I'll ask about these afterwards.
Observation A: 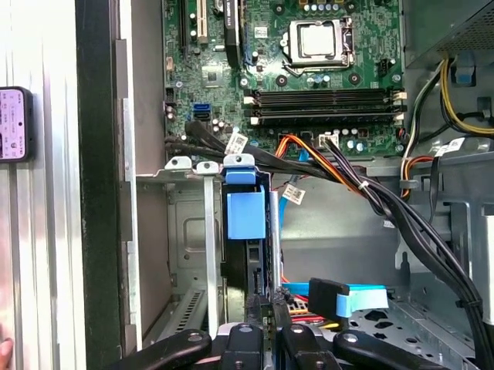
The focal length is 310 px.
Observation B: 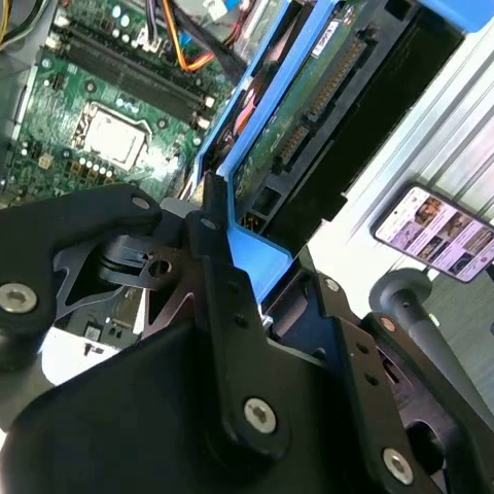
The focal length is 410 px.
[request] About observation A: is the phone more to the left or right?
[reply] left
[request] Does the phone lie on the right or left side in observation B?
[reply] right
